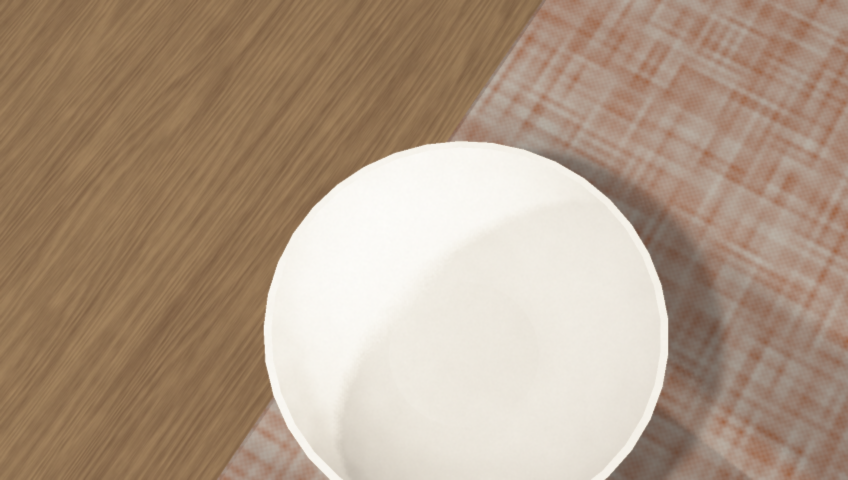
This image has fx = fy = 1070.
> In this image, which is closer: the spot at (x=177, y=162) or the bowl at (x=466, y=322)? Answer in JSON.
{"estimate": "bowl at (x=466, y=322)"}
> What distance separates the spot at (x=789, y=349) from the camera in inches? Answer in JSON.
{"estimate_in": 18.6}
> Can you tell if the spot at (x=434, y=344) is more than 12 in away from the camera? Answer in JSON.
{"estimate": true}
